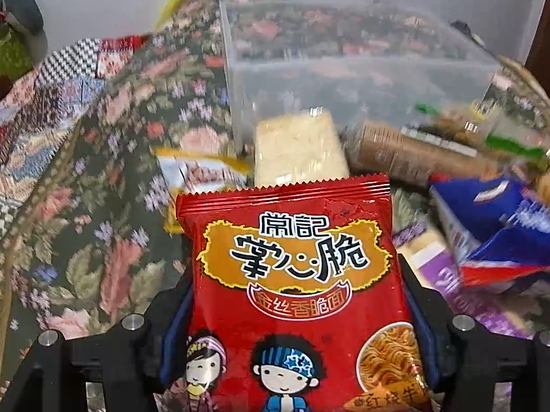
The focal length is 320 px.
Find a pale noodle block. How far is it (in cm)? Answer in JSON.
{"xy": [299, 150], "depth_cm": 19.9}
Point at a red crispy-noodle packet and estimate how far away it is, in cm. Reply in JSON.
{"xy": [299, 309], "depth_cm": 8.5}
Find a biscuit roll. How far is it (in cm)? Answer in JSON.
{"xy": [407, 150], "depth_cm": 20.7}
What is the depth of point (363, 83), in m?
0.229
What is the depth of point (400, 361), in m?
0.070
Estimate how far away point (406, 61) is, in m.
0.223
